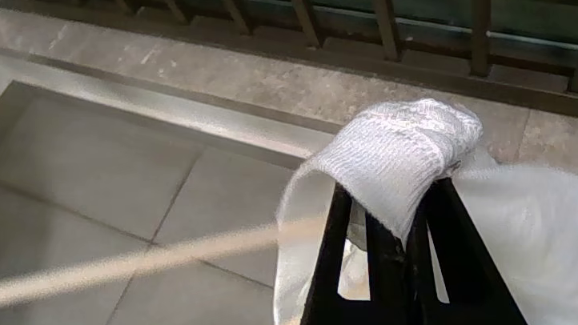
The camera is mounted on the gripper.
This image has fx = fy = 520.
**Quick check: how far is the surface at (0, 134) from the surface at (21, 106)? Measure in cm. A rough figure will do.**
9 cm

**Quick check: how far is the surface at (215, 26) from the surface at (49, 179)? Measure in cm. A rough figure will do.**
67 cm

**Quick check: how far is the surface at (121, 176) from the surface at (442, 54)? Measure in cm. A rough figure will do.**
82 cm

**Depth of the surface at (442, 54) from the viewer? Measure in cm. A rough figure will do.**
73 cm

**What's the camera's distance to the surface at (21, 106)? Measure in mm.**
1437 mm

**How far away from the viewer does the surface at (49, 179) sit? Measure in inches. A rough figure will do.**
52 in

